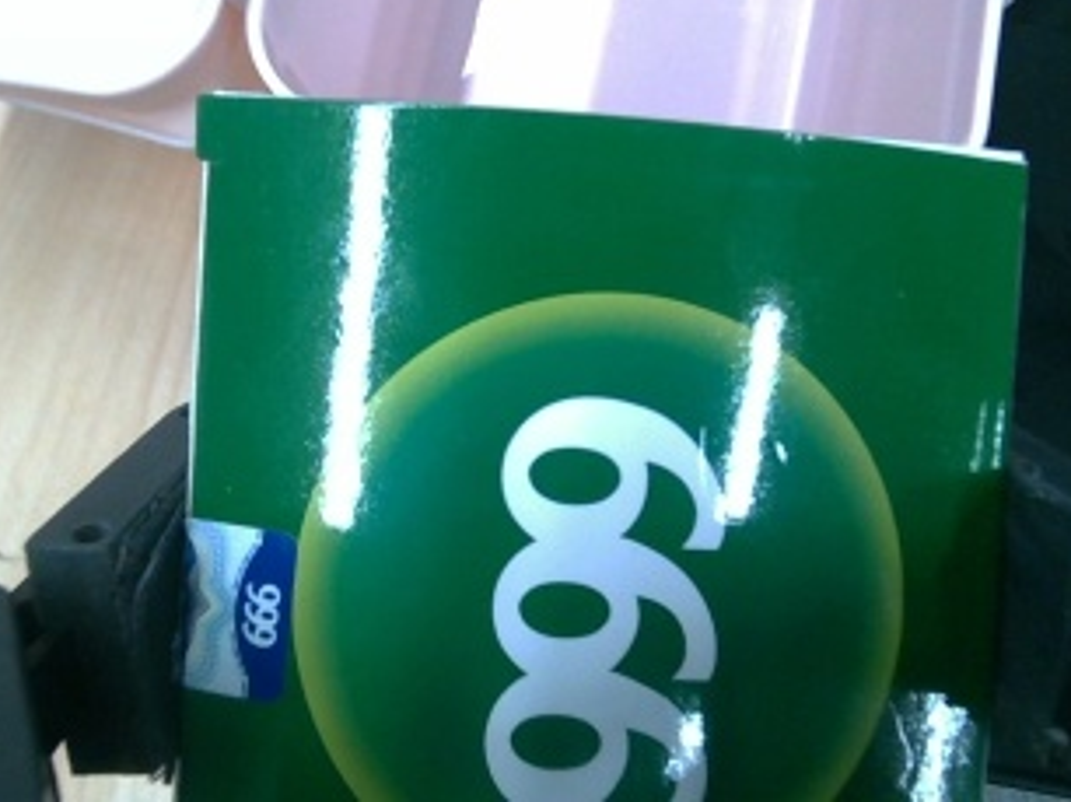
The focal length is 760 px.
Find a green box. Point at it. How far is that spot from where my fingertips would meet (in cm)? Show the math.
Where the fingertips would meet: pixel (551, 432), depth ≈ 11.4 cm
Green box: pixel (603, 401), depth ≈ 7.1 cm
Forward = object depth − fingertip depth = 7.1 − 11.4 = -4.3 cm
Right of the fingertips ≈ 0.1 cm
Down from the fingertips ≈ -0.6 cm
Straight-line distance = √(forward² + right² + down²) = √((-4.3)² + 0.1² + (-0.6)²) = 4.3 cm
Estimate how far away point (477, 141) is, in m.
0.070
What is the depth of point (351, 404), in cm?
7.1
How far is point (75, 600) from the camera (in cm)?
6.4
